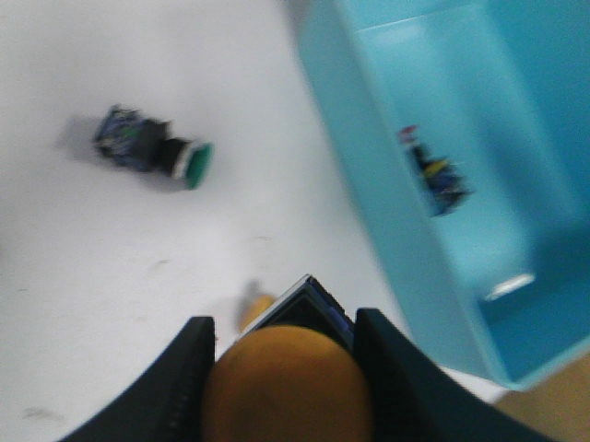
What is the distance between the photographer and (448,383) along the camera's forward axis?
0.080m

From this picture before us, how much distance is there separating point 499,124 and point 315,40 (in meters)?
0.202

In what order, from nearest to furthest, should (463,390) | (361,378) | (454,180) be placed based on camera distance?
1. (463,390)
2. (361,378)
3. (454,180)

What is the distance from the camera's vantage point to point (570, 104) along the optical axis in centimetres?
43.2

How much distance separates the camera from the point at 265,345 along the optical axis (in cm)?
9.7

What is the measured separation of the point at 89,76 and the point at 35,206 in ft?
0.352

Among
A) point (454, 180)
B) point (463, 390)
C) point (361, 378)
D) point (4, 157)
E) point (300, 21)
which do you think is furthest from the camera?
point (300, 21)

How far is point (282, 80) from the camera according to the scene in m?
0.397

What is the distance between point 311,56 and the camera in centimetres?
39.2

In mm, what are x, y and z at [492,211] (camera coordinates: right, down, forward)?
(183, 10, 421)

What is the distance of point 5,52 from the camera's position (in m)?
0.339

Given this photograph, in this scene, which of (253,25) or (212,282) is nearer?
(212,282)

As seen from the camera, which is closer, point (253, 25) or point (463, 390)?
point (463, 390)

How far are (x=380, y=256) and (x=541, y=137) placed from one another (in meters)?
0.216

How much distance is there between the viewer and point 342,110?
0.368 metres

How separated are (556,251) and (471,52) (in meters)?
0.209

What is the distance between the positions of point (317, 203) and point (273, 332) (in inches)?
11.13

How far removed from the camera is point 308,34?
38.4 centimetres

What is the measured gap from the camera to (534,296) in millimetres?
412

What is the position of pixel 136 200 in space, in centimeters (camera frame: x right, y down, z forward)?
(-11.9, 0.0, 34.0)

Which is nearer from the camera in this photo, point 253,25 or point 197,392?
point 197,392

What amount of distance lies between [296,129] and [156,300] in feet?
0.588

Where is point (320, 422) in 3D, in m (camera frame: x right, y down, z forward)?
(0.005, 0.044, 0.091)
